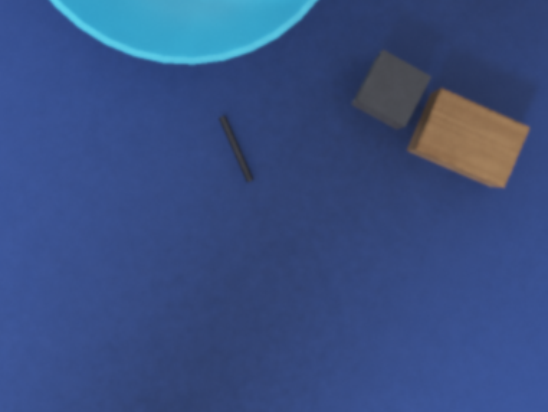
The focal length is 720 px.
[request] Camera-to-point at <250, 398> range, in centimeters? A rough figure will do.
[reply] about 41 cm
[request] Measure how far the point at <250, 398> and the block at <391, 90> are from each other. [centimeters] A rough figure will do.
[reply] about 19 cm
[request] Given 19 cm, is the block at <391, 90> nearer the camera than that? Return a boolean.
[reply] false
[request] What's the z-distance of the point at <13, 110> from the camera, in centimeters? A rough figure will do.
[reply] about 41 cm
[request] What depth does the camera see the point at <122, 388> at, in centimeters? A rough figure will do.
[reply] about 41 cm
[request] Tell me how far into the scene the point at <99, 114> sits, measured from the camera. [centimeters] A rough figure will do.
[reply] about 41 cm
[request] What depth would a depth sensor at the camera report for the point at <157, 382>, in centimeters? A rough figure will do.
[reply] about 41 cm
